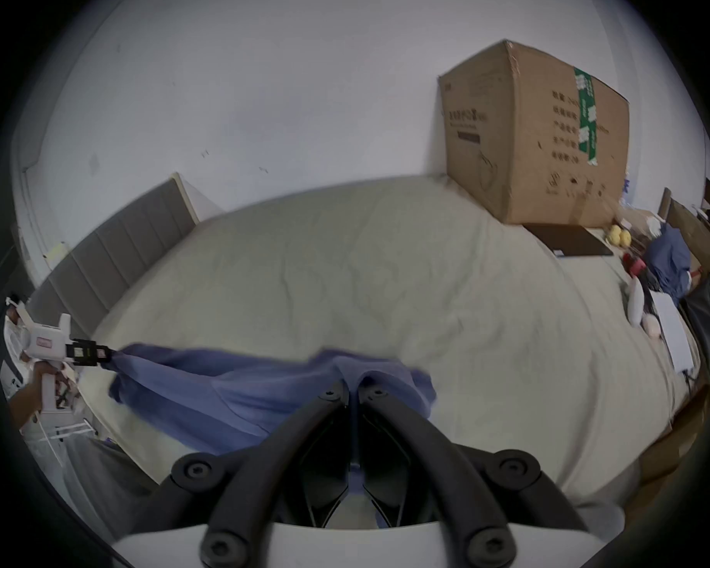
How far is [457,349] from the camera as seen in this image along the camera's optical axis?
10.44 inches

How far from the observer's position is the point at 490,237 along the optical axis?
0.45 metres

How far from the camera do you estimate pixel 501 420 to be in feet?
0.59

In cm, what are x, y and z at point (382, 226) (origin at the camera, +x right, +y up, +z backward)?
(7.2, 15.1, -56.3)

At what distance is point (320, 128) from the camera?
0.87m

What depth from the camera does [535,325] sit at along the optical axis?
257 millimetres

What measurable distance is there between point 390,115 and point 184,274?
106.7 centimetres

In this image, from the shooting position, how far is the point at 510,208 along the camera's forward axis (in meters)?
0.47

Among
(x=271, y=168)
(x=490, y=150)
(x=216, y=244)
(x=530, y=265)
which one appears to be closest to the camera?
(x=530, y=265)

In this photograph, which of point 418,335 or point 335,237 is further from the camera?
point 335,237

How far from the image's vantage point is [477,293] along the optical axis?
0.33 metres

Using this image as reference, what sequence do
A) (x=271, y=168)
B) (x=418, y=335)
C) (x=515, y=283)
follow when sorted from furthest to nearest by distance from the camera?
(x=271, y=168) > (x=515, y=283) > (x=418, y=335)

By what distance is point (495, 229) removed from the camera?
0.48 meters

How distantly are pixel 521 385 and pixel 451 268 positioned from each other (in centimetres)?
24.5

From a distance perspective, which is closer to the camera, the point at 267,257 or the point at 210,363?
the point at 210,363

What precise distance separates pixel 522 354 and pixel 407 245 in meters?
0.32

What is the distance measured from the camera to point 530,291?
1.003 feet

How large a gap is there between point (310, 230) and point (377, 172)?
602 mm

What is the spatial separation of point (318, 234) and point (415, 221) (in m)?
0.26

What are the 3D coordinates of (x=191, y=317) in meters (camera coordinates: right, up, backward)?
(-0.378, -0.075, -0.413)

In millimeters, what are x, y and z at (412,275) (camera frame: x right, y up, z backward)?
(106, 15, -393)

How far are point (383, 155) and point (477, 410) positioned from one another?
1066mm

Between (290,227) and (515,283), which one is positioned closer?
(515,283)
